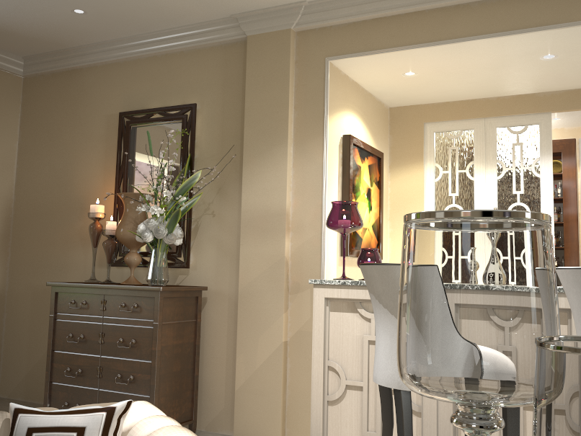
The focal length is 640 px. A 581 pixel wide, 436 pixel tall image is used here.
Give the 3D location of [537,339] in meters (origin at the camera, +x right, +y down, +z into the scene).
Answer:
(0.32, 0.16, 0.84)

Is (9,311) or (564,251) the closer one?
(9,311)

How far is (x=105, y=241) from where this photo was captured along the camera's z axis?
12.4 ft

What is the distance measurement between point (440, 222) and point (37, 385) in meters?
3.94

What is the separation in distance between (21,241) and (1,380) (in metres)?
0.96

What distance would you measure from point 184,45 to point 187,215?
3.46 ft

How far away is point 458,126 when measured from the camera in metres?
4.23

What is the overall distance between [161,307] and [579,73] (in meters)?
2.66

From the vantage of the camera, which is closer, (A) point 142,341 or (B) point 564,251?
(A) point 142,341

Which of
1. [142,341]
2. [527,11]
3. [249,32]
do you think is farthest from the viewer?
[249,32]

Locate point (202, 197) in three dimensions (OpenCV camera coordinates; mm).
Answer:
(-520, -120, 3776)

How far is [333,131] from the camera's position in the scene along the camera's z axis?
3.54m

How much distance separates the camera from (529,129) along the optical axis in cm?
404

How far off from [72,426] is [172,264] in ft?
7.90

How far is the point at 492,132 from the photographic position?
13.6 feet

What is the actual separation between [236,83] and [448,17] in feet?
4.11

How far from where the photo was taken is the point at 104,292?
3460 millimetres

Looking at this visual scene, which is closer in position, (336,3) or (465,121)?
(336,3)

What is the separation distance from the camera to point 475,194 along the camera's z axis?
163 inches

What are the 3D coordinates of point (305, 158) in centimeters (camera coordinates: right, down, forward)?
(8, -33, 350)

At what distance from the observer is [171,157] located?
12.8 feet

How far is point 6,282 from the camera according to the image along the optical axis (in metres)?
4.45

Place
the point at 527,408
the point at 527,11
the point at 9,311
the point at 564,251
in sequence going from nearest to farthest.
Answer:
1. the point at 527,408
2. the point at 527,11
3. the point at 9,311
4. the point at 564,251
